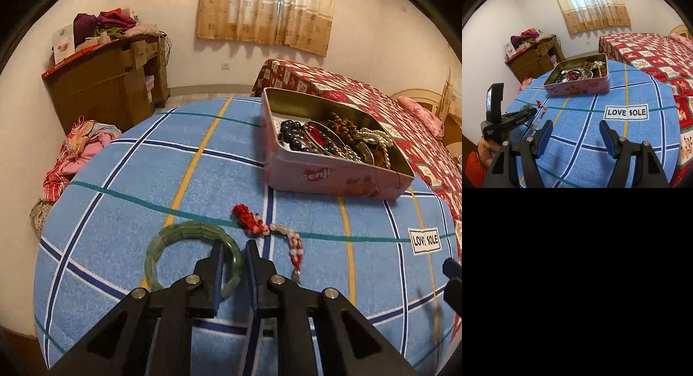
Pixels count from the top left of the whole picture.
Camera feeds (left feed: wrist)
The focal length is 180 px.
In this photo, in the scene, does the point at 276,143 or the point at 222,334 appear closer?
the point at 222,334

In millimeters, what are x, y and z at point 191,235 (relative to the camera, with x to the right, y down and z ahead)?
(-31, 27, 128)

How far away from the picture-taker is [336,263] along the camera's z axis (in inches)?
4.79

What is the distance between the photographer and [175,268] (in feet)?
0.371

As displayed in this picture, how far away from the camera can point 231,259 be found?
0.399 ft

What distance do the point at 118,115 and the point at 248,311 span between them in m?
1.112

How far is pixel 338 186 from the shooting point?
0.155 meters

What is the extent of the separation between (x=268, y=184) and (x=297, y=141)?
6.2cm

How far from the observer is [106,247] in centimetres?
11.0

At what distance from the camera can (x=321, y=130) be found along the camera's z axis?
214 mm

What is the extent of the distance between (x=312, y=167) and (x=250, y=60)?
208.9 centimetres

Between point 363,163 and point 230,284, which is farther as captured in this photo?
point 363,163

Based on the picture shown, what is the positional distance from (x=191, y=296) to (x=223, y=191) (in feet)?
0.337

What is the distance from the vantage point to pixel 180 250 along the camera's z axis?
0.122 meters

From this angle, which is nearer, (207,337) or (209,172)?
(207,337)

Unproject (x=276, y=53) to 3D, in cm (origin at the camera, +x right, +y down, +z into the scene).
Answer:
(49.6, -166.8, 147.1)

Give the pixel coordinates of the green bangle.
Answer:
[159,250]

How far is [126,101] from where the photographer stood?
73.8 centimetres
